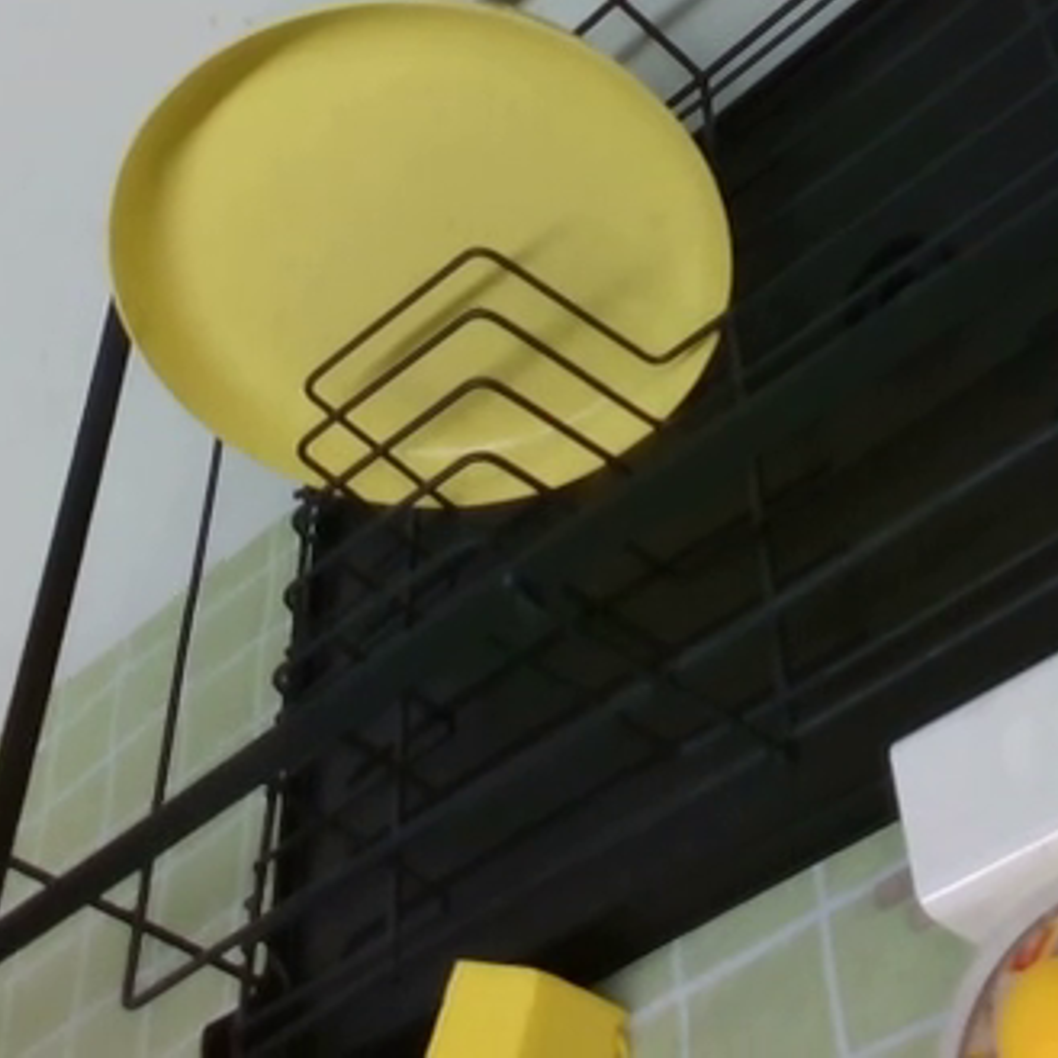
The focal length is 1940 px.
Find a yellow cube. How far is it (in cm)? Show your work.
Position in the image: (503, 1011)
Endpoints: (445, 1009), (619, 1009)
Size in pixels = 619 - 445 = 174 px
Real size ≈ 4.4 cm
Distance = focal length * real size / size in pixels = 1940 * 4.4 / 174 = 49.1 cm
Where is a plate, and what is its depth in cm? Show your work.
Position in the image: (310, 191)
Endpoints: (110, 249), (728, 249)
Size in pixels = 728 - 110 = 618 px
Real size ≈ 19.1 cm
Distance = focal length * real size / size in pixels = 1940 * 19.1 / 618 = 60.0 cm
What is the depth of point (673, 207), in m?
0.593
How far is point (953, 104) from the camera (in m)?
0.594
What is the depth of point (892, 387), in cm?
54.2
